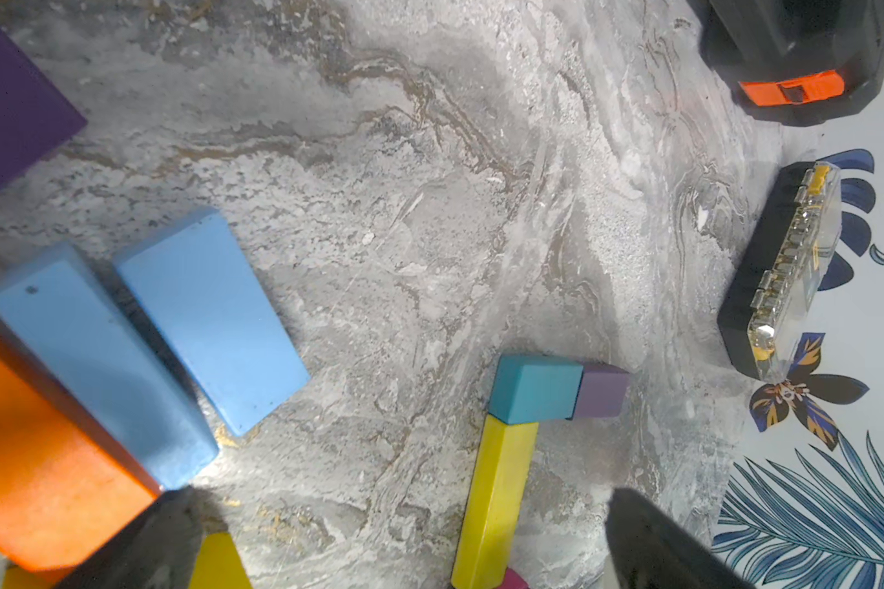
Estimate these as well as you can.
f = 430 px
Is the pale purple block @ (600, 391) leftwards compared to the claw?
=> no
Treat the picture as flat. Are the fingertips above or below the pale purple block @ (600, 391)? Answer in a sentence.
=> In the picture, the fingertips are below the pale purple block @ (600, 391).
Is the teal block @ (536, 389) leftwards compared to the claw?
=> no
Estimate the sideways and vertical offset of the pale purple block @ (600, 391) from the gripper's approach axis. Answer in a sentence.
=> Move 122mm right and 93mm down.
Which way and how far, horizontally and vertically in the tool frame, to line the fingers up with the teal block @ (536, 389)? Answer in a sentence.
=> Go 69mm right and 64mm down.
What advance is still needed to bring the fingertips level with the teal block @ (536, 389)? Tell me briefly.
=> Roughly 112mm.
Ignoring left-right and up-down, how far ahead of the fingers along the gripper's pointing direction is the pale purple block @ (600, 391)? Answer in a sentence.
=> It's 144mm.
